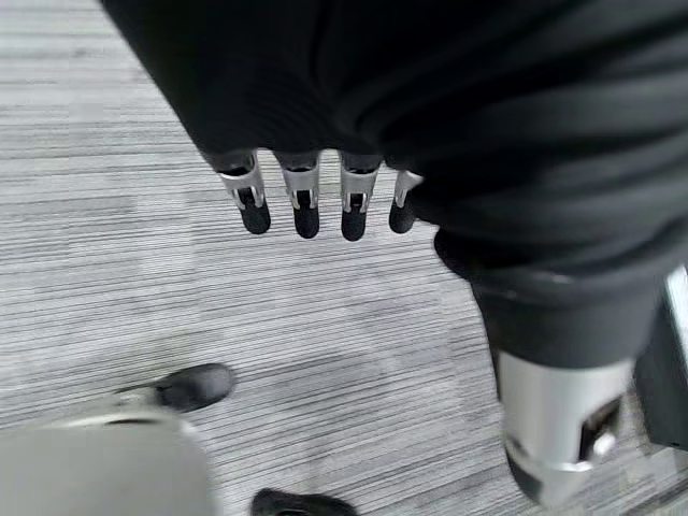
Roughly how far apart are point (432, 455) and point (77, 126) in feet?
2.796

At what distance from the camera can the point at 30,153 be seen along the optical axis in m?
0.540

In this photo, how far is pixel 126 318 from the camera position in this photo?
53.7cm

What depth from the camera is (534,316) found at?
0.061 metres

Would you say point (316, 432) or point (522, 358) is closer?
point (522, 358)

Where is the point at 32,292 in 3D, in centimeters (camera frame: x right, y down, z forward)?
(-48.8, 2.4, 51.1)

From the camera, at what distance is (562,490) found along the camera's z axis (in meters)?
0.092

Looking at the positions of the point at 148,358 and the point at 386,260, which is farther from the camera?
the point at 386,260

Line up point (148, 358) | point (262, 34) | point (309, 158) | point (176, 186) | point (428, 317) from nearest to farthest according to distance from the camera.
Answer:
point (262, 34) < point (309, 158) < point (148, 358) < point (176, 186) < point (428, 317)

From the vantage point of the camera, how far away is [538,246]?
0.170 feet

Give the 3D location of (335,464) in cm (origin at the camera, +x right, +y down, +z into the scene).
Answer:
(-2.7, 32.6, 58.3)

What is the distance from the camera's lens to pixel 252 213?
17.4cm

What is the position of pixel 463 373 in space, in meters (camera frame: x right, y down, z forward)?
(0.226, 0.193, 0.671)

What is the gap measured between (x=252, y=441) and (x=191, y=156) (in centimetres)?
50.4

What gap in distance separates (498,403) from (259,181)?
69.4 centimetres

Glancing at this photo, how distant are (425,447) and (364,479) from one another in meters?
0.126

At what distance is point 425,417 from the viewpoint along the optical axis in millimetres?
636

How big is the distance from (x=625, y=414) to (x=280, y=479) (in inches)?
30.44

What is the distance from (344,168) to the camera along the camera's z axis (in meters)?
0.136

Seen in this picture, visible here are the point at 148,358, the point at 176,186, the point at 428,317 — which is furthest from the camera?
the point at 428,317

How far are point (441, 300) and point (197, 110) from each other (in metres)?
0.647

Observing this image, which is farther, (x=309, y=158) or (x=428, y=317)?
(x=428, y=317)

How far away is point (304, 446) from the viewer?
0.575 meters
